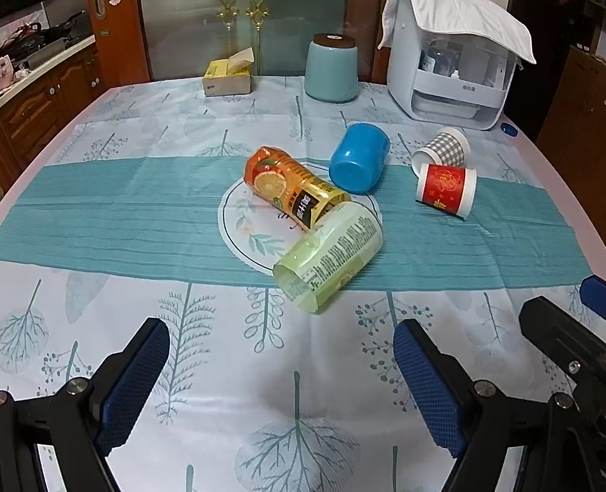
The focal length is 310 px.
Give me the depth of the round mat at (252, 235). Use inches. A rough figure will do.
14 in
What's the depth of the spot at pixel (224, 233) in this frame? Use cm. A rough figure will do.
35 cm
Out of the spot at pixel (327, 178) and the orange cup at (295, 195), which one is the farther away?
the spot at pixel (327, 178)
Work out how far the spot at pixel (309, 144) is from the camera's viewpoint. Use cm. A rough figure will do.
48 cm
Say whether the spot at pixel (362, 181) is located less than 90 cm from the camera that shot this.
yes
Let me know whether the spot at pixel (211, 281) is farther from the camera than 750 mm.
no
